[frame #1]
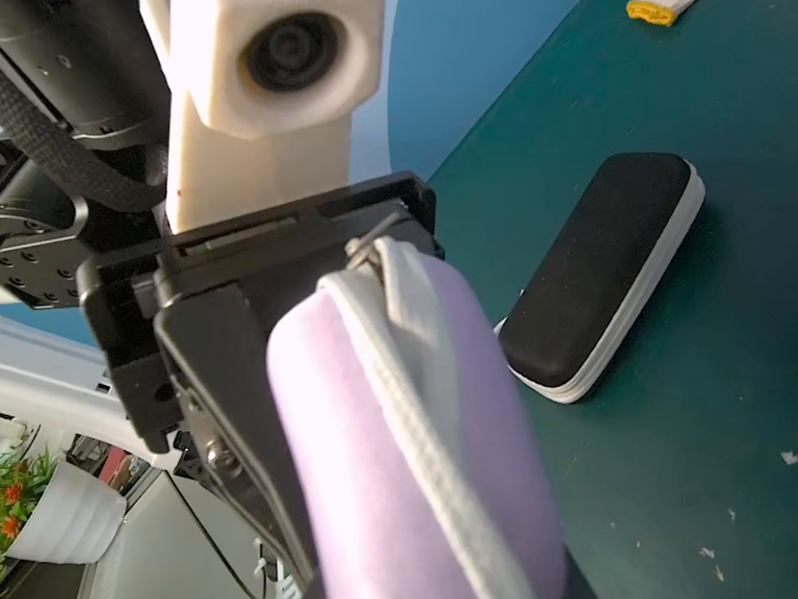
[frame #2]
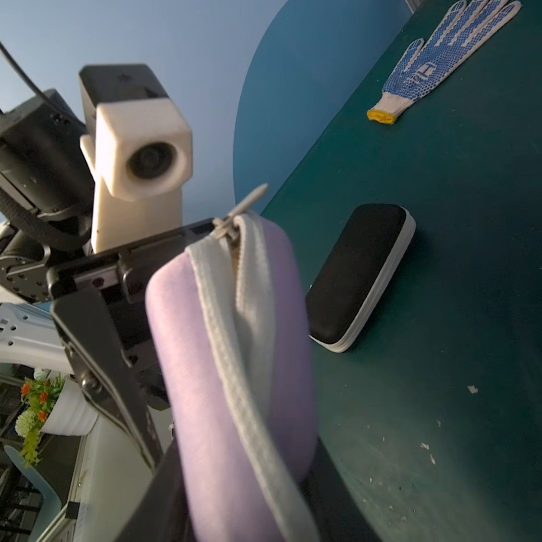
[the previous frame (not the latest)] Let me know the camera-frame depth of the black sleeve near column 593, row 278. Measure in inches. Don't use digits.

Fourteen inches.

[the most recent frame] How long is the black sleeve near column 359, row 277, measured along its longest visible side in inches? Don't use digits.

Seven inches.

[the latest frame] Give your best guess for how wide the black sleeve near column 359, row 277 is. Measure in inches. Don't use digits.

Three inches.

